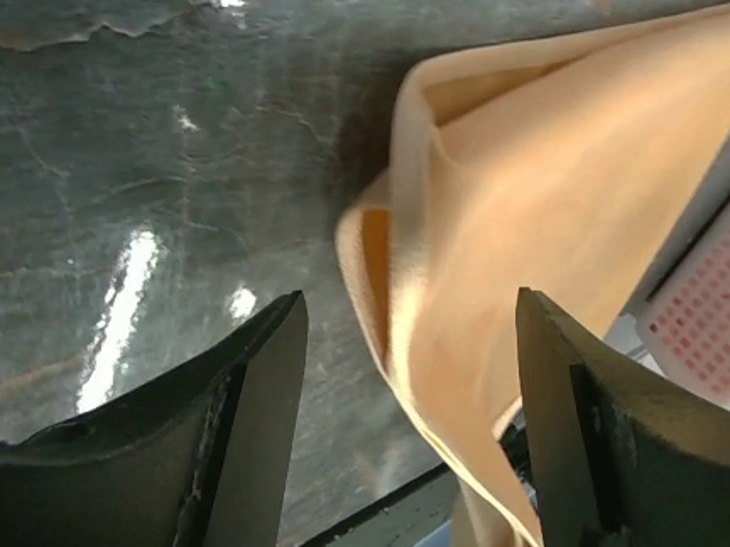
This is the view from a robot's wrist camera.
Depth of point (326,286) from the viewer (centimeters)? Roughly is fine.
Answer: It's about 20 centimeters away.
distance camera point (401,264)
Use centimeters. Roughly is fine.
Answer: It's about 15 centimeters away.
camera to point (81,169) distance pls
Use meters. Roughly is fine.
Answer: Approximately 0.12 meters.
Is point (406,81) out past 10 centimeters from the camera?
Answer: Yes.
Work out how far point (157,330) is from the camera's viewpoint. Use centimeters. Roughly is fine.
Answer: I'd say 16 centimeters.
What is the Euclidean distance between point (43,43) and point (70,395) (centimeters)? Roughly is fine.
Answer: Looks like 9 centimeters.
